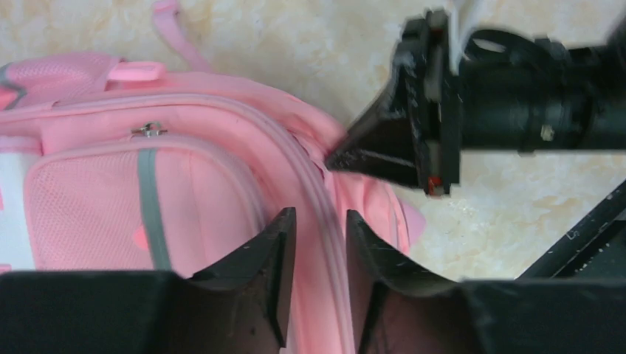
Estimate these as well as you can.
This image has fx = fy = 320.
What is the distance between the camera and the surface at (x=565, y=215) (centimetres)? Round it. 36 centimetres from the camera.
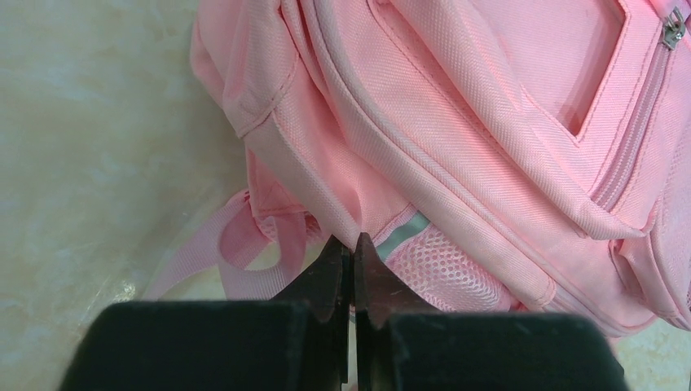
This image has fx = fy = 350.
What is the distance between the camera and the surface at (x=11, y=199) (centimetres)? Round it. 15 centimetres from the camera.
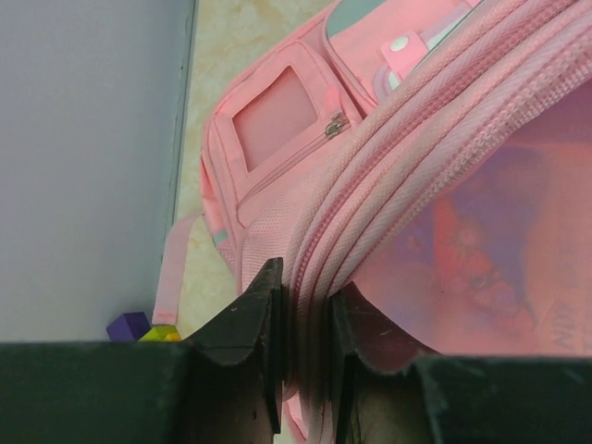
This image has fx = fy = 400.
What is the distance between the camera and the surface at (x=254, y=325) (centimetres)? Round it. 9 centimetres from the camera.
